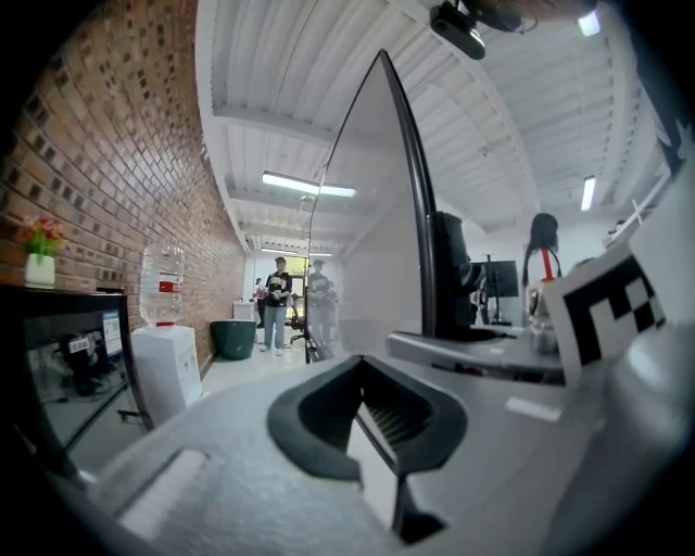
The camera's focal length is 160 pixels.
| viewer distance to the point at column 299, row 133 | 1.2 m |
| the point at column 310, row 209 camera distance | 2.7 m |
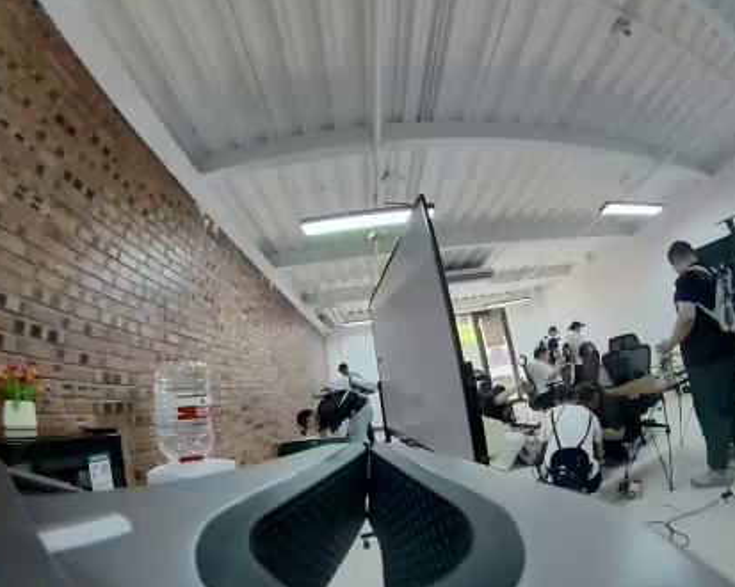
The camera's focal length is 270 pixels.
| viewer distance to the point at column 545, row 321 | 4.3 m |
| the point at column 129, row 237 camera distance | 0.9 m |
